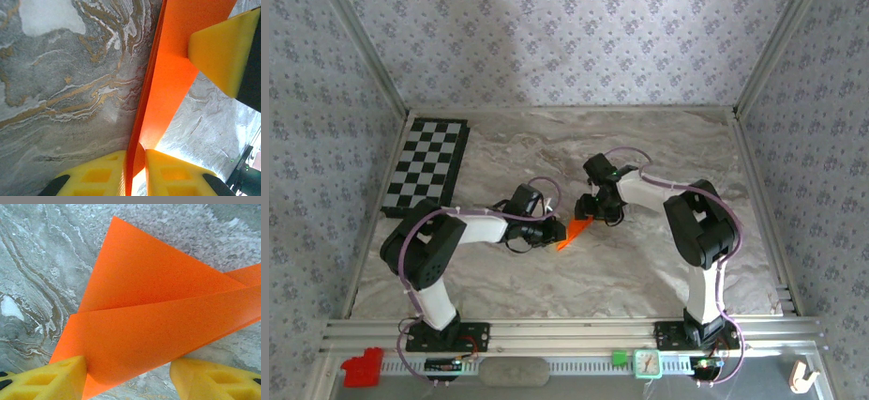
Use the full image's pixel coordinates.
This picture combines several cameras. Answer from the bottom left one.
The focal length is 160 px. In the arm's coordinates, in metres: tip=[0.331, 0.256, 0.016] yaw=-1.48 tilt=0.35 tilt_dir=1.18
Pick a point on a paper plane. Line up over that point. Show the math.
Paper plane: at (155, 326)
Where the gripper would land: (132, 362)
Error right in the image ≈ 0.012 m
Error up in the image ≈ 0.027 m
Image right, in the arm's axes = (cos(yaw), sin(yaw)) = (cos(-1.48), sin(-1.48)) = (0.091, -0.996)
Image up, in the arm's axes = (-sin(yaw), cos(yaw)) = (0.996, 0.091)
Move = error right × image right + error up × image up = 0.012 × (0.091, -0.996) + 0.027 × (0.996, 0.091) = (0.028, -0.009) m
Target = tip + move = (0.331, 0.256) + (0.028, -0.009) = (0.359, 0.247) m
Length of the move = √(0.028² + (-0.009)²) = 0.029 m
Lined up before moving (within 0.02 m)? 0.029 ≥ 0.02, so no
